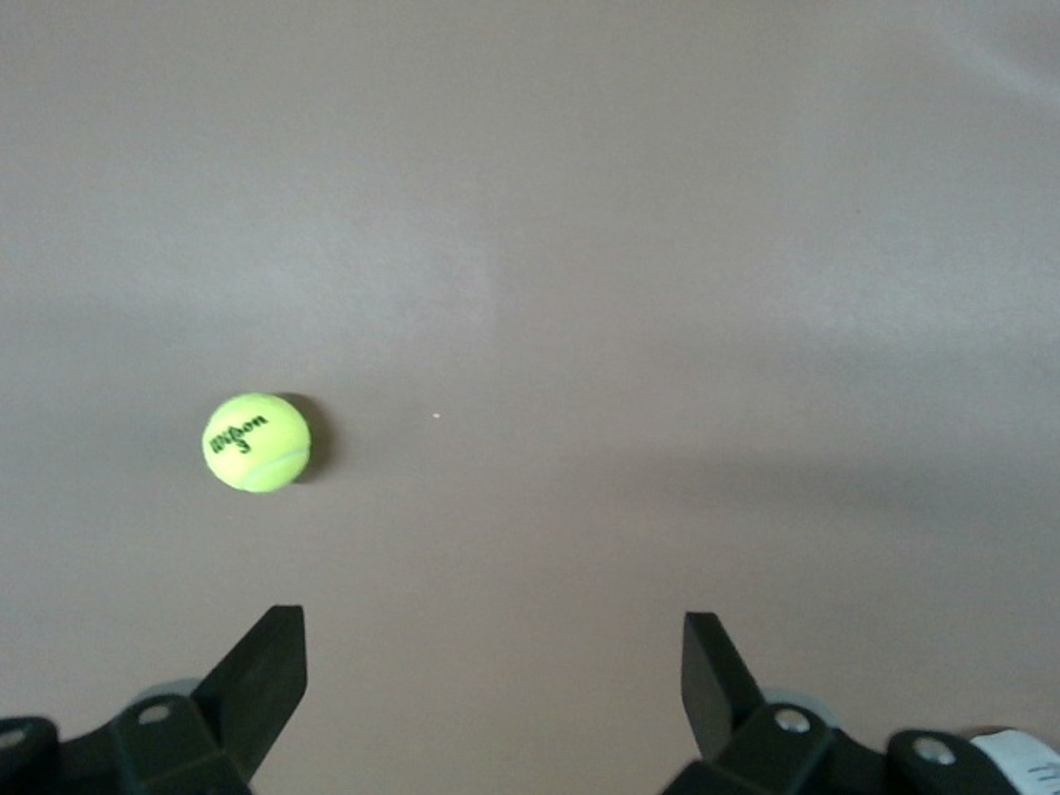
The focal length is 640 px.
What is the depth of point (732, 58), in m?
0.425
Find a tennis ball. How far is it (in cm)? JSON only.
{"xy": [257, 441], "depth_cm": 42.2}
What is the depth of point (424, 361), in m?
0.467
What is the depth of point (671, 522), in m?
0.470
